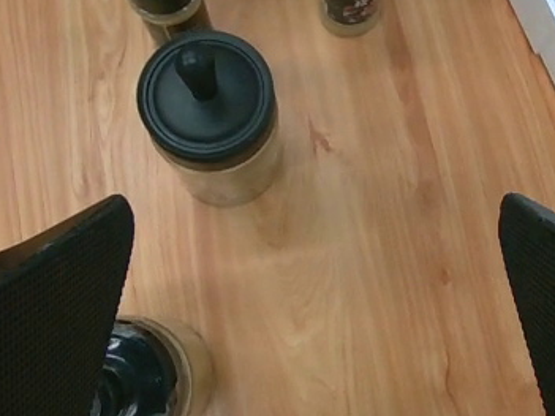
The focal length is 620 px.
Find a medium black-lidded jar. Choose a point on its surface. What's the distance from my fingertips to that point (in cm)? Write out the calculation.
Where the fingertips would meet: at (315, 218), depth ≈ 14.9 cm
Medium black-lidded jar: at (204, 114), depth ≈ 27.0 cm
Forward = object depth - fingertip depth = 27.0 - 14.9 = 12.1 cm
Right of the fingertips ≈ -5.0 cm
Down from the fingertips ≈ -2.9 cm
Straight-line distance = √(forward² + right² + down²) = √(12.1² + (-5.0)² + (-2.9)²) = 13.4 cm
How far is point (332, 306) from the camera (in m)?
0.35
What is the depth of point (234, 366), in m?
0.34
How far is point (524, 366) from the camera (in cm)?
35.0
